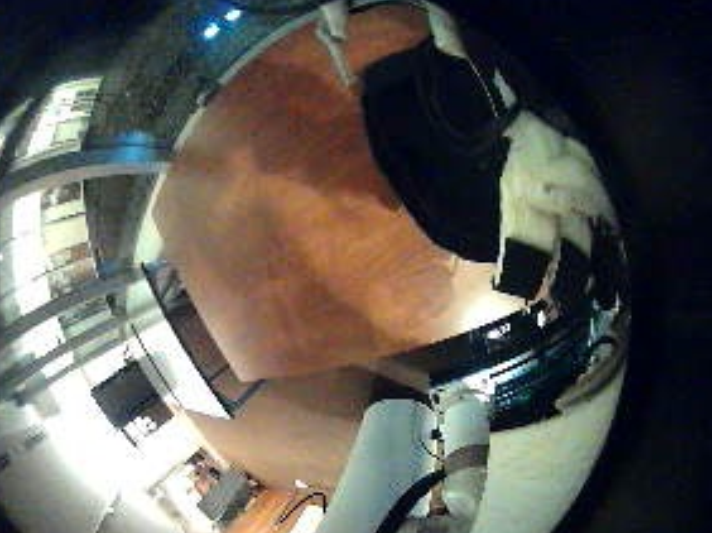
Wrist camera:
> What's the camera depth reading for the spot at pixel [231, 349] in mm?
About 380 mm
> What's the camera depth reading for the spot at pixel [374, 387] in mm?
About 1166 mm
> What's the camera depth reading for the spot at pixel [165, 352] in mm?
About 537 mm
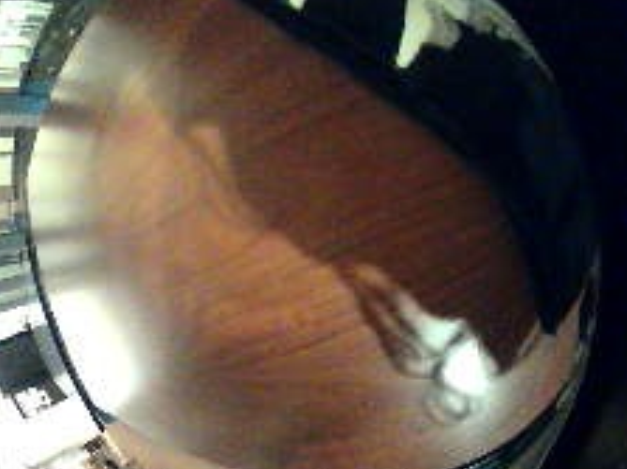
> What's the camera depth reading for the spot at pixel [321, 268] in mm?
About 88 mm
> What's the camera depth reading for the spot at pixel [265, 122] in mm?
About 86 mm
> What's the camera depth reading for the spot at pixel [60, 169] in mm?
About 130 mm
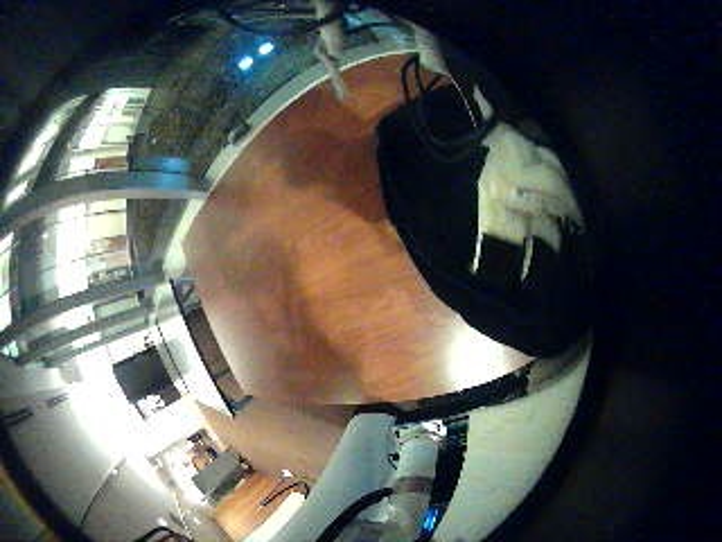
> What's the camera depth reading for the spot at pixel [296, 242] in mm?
About 286 mm
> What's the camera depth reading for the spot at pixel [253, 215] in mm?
About 321 mm
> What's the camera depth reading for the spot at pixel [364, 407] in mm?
About 1127 mm
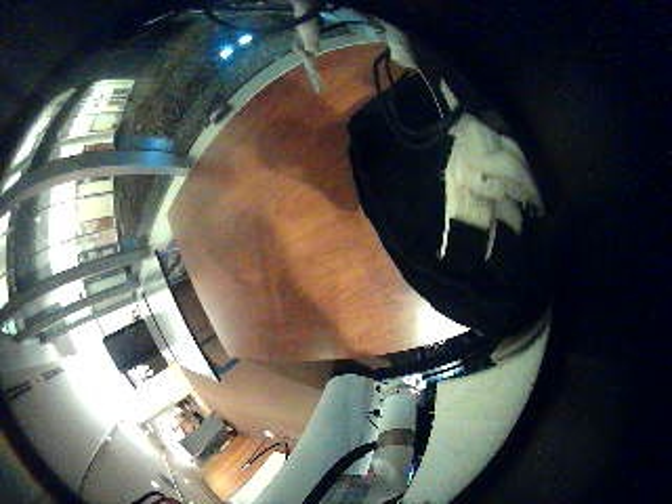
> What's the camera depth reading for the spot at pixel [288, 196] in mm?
About 259 mm
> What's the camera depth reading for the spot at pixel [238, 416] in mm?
About 3139 mm
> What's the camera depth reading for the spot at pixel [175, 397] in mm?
About 5039 mm
